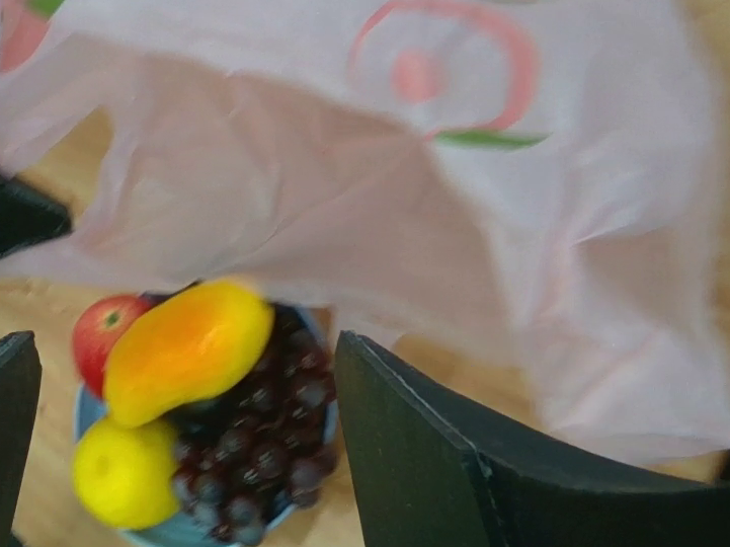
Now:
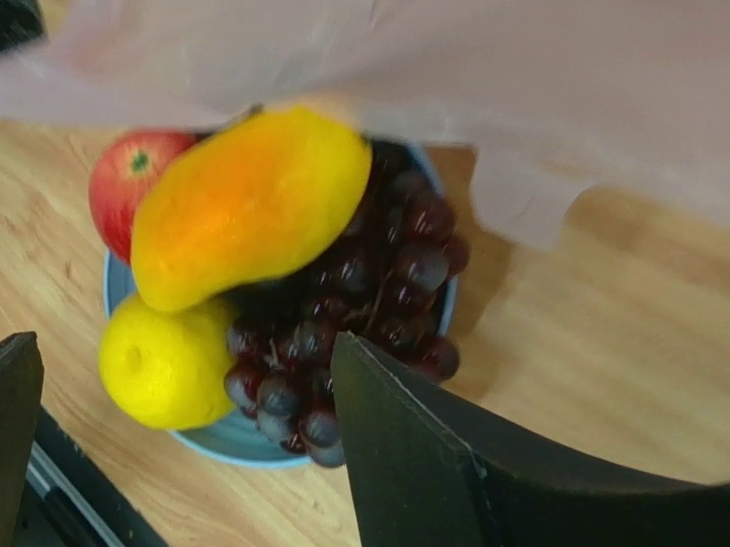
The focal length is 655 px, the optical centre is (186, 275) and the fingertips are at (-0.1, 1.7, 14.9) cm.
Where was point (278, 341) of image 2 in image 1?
[210, 450]
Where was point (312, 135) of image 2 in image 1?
[233, 299]
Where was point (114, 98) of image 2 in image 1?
[109, 270]
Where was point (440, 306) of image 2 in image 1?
[323, 423]
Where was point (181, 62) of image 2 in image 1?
[150, 250]
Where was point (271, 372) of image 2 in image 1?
[205, 471]
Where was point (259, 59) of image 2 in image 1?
[199, 251]
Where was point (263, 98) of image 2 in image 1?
[202, 276]
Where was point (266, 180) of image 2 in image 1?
[203, 327]
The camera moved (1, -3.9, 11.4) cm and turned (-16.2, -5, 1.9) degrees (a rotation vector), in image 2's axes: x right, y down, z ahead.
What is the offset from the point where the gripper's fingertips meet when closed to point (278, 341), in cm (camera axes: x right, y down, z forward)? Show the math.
In image 1: (210, 450)
Lens distortion: small
With the camera's turn undone = (210, 450) rotated by (16.2, 5, -1.9) degrees = (269, 259)
Disparity in y = 259 - 341 = -82 px
Pixels from centre = 259 - 275 = -16 px
Depth = (focal length × move down - pixels from centre × move ahead) / disparity = (655 × (-3.9) - (-16) × 11.4) / (-82) = (-2554.5 - (-182.4)) / (-82) = -2372.1 / (-82) = 28.9 cm
Right of the camera = (x - centre x) × depth / focal length = (278 - 186) × 28.9 / 655 = 4.1 cm
Down from the camera = (y - centre y) × depth / focal length = (341 - 275) × 28.9 / 655 = 2.9 cm
From the fingertips = (right, down, depth) - fingertips = (4.1, 2.9, 28.9) - (-0.1, 1.7, 14.9) = (4.2, 1.2, 14.0) cm
If I closed now, would that point be between the fingertips? no
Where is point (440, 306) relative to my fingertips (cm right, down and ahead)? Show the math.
In image 1: (323, 423)
Lens distortion: small
With the camera's turn undone = (323, 423) rotated by (16.2, 5, -1.9) degrees = (382, 231)
Disparity in y = 231 - 306 = -75 px
Pixels from centre = 231 - 275 = -44 px
Depth = (focal length × move down - pixels from centre × move ahead) / disparity = (655 × (-3.9) - (-44) × 11.4) / (-75) = (-2554.5 - (-501.6)) / (-75) = -2052.9 / (-75) = 27.4 cm
Right of the camera = (x - centre x) × depth / focal length = (440 - 186) × 27.4 / 655 = 10.6 cm
Down from the camera = (y - centre y) × depth / focal length = (306 - 275) × 27.4 / 655 = 1.3 cm
From the fingertips = (right, down, depth) - fingertips = (10.6, 1.3, 27.4) - (-0.1, 1.7, 14.9) = (10.7, -0.4, 12.5) cm
If I closed now, would that point be between the fingertips? no
